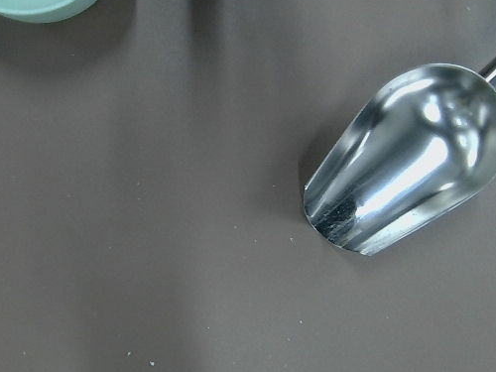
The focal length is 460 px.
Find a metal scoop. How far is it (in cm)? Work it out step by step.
Location: (427, 142)
Edge pixels: (387, 84), (457, 205)
Size in pixels = √((457 − 387)² + (205 − 84)²) = 140 px
Physical size ≈ 9.7 cm
Depth = focal length × physical size / size in pixels = 460 × 9.7 / 140 = 31.9 cm
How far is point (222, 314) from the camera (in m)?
0.351
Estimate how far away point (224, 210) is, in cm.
35.4
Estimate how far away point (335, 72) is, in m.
0.356
